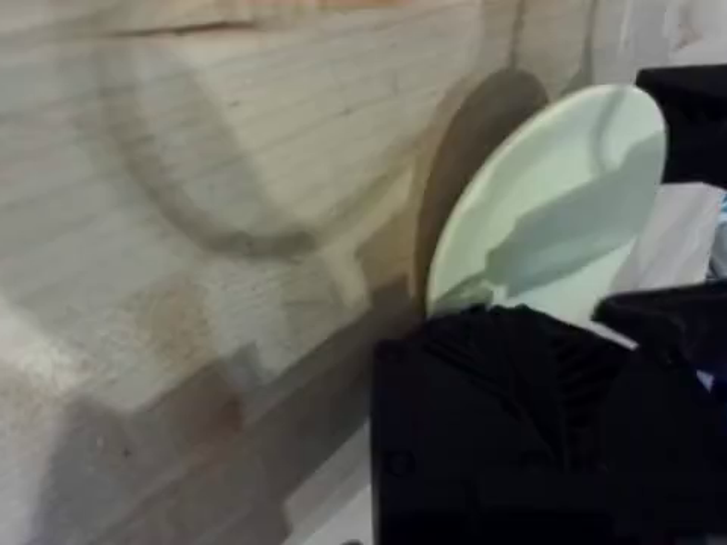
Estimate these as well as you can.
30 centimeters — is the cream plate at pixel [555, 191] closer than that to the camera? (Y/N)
Y
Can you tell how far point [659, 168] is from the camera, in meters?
approximately 0.208 meters
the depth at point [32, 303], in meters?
approximately 0.091 meters
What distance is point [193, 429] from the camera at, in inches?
approximately 4.9 inches
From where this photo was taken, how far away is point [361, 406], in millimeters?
approximately 175 millimeters
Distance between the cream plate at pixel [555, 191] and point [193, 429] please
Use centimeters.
approximately 13.7 centimeters
